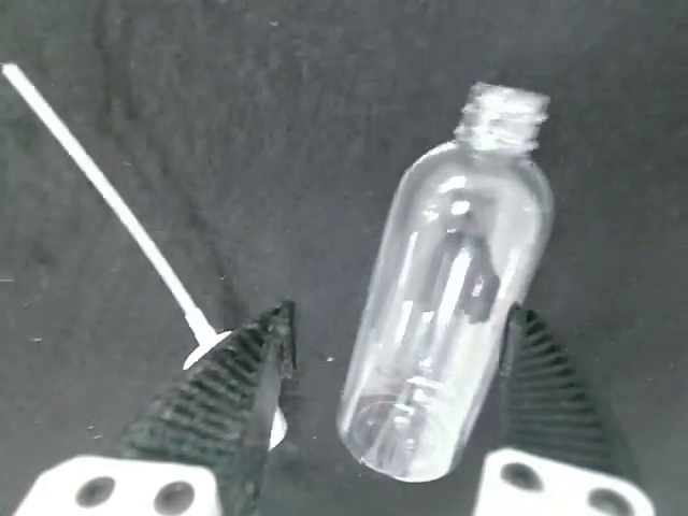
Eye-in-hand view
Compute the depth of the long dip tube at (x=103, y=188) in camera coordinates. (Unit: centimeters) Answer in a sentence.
From the lens, the long dip tube at (x=103, y=188) is about 14.9 cm away.
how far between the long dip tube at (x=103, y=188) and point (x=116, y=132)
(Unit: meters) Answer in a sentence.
As the crow flies, the long dip tube at (x=103, y=188) to point (x=116, y=132) is 0.017 m.
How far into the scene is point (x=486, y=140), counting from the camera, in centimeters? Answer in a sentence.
Point (x=486, y=140) sits 14.6 cm from the camera.
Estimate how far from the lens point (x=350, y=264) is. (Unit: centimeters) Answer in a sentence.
The range from the camera to point (x=350, y=264) is 16.1 cm.
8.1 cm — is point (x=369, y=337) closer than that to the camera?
Nope
